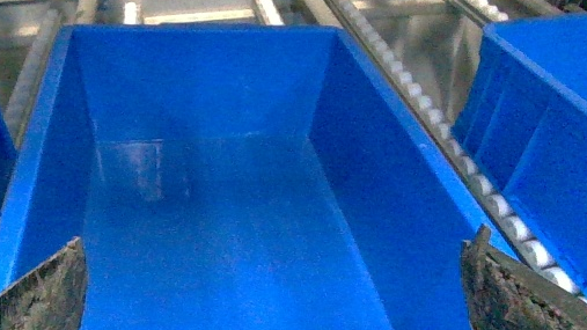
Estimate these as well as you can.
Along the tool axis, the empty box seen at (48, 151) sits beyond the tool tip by 27.8 centimetres.
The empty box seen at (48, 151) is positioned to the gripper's left.
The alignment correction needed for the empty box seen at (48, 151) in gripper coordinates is 17.2 centimetres to the left and 13.1 centimetres down.
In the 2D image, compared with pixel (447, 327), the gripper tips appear higher.
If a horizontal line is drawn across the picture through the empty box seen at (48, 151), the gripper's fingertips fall below it.
